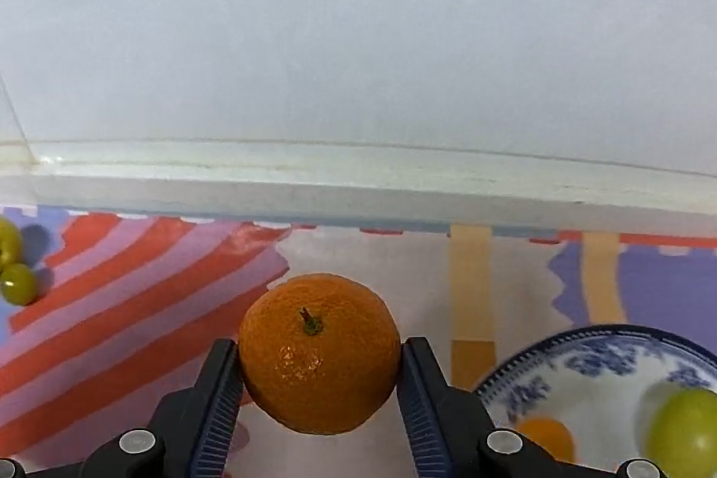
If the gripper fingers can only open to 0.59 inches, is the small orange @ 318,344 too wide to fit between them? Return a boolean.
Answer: True
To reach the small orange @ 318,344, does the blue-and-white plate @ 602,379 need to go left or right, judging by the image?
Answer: Left
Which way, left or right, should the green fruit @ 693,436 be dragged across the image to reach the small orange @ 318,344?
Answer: Left
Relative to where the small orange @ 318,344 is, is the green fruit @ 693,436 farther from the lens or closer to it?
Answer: Farther
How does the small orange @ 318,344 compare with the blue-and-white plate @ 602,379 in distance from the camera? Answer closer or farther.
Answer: Closer
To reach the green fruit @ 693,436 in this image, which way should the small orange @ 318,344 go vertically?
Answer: Down
